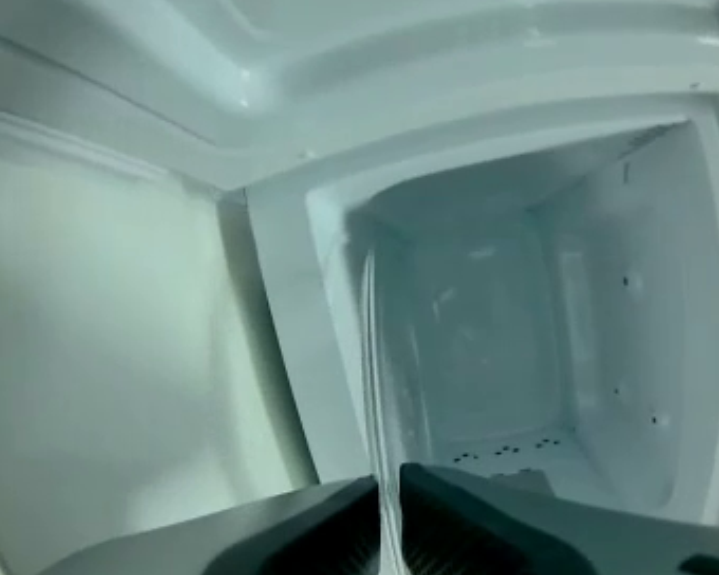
**From the viewpoint of this shot, is point 404,127 under 45 millimeters away?
[A] Yes
[B] No**
B

**For the log: distance between point 388,64 and point 443,406?
[A] 193 millimeters
[B] 376 millimeters**
B

**Does point 417,96 fall at a range of less than 200 millimeters from the camera?
[A] No
[B] Yes**
B

**How far away does point 176,385 sit from the point where this was shot?
[A] 415 millimeters
[B] 106 millimeters
[C] 210 millimeters
[D] 54 millimeters**
B

**What's the depth to point 493,252?
[A] 184 millimeters
[B] 685 millimeters
[C] 355 millimeters**
C

**If you measured from the camera, how much farther would point 443,406 be than point 121,421?
[A] 462 millimeters
[B] 290 millimeters
[C] 182 millimeters**
B

